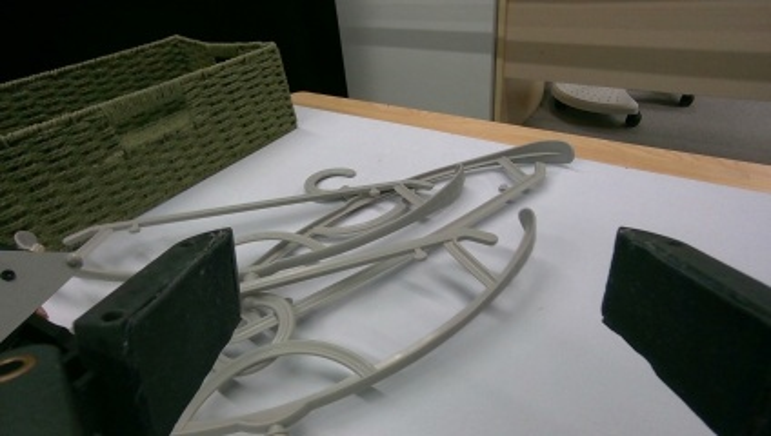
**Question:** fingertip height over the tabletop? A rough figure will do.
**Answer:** The tips are 155 millimetres up.

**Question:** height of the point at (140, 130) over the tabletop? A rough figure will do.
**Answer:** It's 85 millimetres up.

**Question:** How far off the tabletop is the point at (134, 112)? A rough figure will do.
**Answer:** Its height is 103 millimetres.

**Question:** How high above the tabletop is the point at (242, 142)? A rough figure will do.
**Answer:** Its height is 21 millimetres.

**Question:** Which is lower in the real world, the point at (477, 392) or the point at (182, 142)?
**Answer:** It's the point at (477, 392).

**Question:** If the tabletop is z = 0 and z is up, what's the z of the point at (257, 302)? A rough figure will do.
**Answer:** Its height is 20 millimetres.

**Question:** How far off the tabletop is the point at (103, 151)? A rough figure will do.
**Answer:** It's 79 millimetres up.

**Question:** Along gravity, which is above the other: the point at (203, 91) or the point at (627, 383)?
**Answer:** The point at (203, 91) is higher.

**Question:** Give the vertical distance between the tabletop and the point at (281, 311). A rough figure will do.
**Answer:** It's 16 millimetres up.

